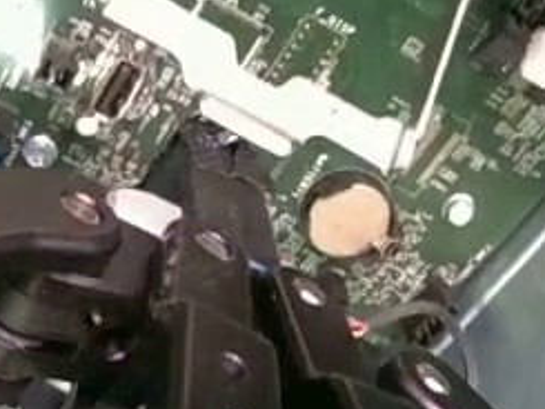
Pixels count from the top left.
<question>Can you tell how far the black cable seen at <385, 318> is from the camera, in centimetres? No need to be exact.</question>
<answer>23cm.</answer>
